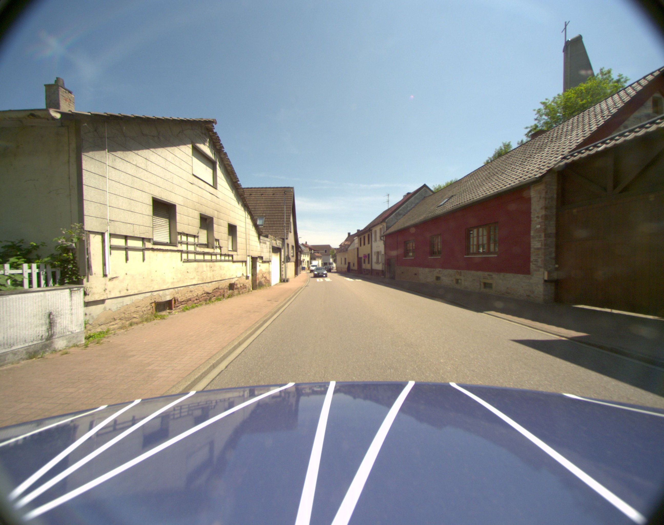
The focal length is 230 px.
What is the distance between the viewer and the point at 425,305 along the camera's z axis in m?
9.55

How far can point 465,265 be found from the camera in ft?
40.9

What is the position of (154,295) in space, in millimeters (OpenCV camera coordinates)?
(-4726, 801, 6150)

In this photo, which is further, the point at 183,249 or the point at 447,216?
the point at 447,216

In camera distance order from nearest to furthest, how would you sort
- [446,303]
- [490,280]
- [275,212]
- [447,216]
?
[446,303], [490,280], [447,216], [275,212]

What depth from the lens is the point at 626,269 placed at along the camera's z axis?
20.7ft

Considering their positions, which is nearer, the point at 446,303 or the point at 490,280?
the point at 446,303

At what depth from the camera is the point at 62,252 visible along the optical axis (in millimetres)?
4182

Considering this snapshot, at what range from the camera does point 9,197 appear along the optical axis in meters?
4.27

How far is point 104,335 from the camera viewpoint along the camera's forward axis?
4.86 meters

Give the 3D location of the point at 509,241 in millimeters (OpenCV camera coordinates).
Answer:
(7322, -980, 9677)

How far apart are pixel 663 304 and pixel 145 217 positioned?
1286 centimetres

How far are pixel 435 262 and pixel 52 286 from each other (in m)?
16.4

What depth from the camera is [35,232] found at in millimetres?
4312

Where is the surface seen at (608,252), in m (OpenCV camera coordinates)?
(7.91, -0.35, 6.70)

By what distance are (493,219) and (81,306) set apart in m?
13.7

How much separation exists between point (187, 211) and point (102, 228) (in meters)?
2.89

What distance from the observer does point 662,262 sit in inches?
223

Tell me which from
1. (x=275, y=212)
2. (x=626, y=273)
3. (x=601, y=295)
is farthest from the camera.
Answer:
(x=275, y=212)

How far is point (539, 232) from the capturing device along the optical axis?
27.4ft

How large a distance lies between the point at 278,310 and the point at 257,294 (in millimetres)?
5011

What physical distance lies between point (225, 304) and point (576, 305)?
1230 centimetres

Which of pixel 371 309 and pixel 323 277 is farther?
pixel 323 277
